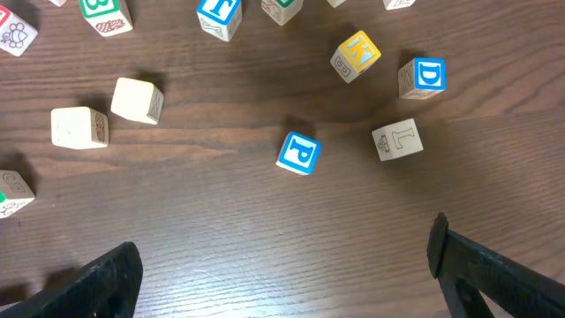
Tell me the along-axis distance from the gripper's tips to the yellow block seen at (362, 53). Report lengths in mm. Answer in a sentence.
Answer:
In the pointing direction, the distance still to close between the jaws and the yellow block seen at (362, 53) is 207mm.
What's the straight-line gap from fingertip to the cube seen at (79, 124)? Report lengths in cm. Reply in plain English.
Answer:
Straight-line range from the fingertips to the cube seen at (79, 124): 22.0cm.
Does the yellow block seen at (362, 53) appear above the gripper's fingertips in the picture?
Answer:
Yes.
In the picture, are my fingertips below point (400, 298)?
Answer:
No.
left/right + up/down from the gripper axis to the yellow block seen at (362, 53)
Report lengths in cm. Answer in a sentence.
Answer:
Aligning the claw with the yellow block seen at (362, 53) in the gripper frame takes 7.4cm to the right and 4.9cm up.
